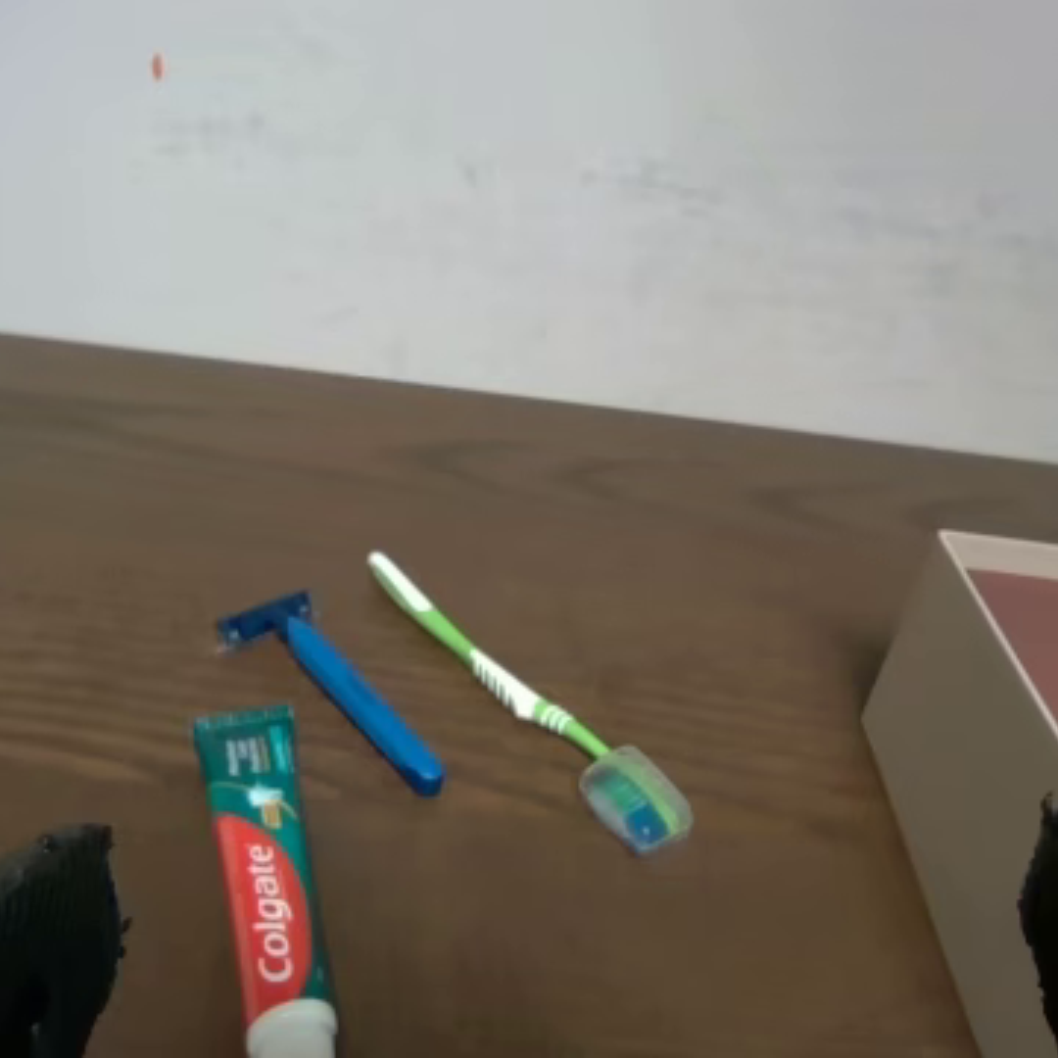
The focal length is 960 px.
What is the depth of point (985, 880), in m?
0.28
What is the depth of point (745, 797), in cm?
34.4
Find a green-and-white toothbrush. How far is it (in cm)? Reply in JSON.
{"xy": [636, 797], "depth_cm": 31.8}
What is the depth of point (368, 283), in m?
0.58
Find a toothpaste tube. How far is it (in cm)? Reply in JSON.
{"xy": [242, 739], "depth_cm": 31.9}
